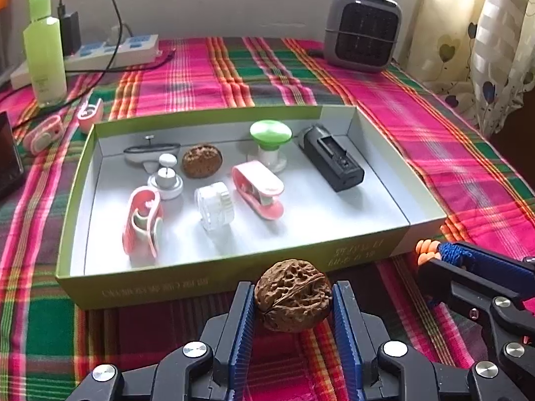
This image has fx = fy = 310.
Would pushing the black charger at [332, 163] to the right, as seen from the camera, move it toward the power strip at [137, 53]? no
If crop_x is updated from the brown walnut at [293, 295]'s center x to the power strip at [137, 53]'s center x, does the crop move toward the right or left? left
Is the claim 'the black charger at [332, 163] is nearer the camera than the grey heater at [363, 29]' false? no
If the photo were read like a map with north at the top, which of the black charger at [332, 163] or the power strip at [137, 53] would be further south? the black charger
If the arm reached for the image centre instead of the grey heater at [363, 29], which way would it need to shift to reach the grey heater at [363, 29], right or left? right
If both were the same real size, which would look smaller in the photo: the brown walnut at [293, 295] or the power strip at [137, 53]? the power strip
